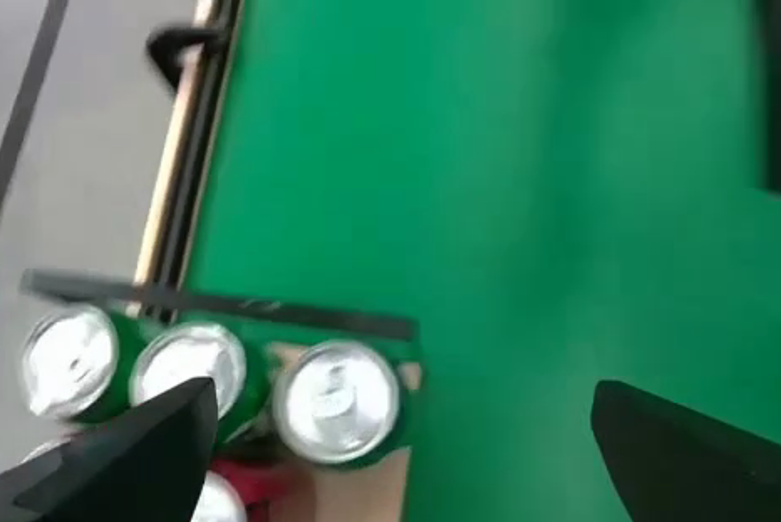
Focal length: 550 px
* **pre-approach fingertip alignment for the green felt:** right by 0.091 metres, up by 0.011 metres
* **the green canned beverage at 86,344 fingertip range:** 0.215 metres
* **measured fingertip distance to the green Sprite can at 339,417:** 0.137 metres
* **gripper advance needed to reach the green felt:** 0.353 metres
